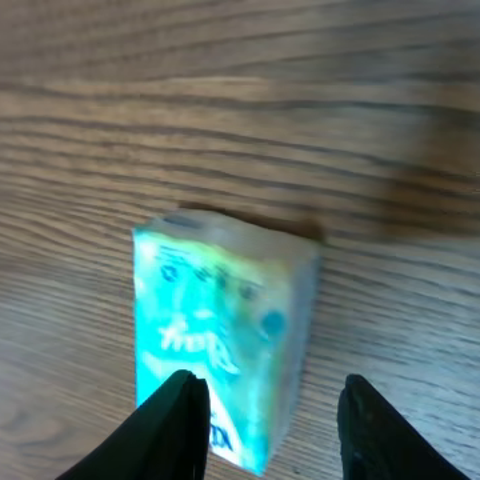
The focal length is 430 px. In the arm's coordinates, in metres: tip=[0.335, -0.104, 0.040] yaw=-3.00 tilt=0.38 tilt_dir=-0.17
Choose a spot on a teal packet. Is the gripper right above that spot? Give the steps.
Teal packet: pixel (224, 271)
Spot straight below the gripper: (312, 312)
Offset right in the image ≈ -0.020 m
Offset up in the image ≈ 0.017 m
Image right, in the arm's axes = (cos(yaw), sin(yaw)) = (cos(-3.00), sin(-3.00)) = (-0.990, -0.141)
Image up, in the arm's axes = (-sin(yaw), cos(yaw)) = (0.141, -0.990)
Move = offset right × image right + offset up × image up = -0.020 × (-0.990, -0.141) + 0.017 × (0.141, -0.990) = (0.022, -0.014) m
Target = tip + move = (0.335, -0.104) + (0.022, -0.014) = (0.357, -0.118) m
Length of the move = √(0.022² + (-0.014)²) = 0.026 m
Lined up (within 0.02 m)? 0.026 ≥ 0.02, so no
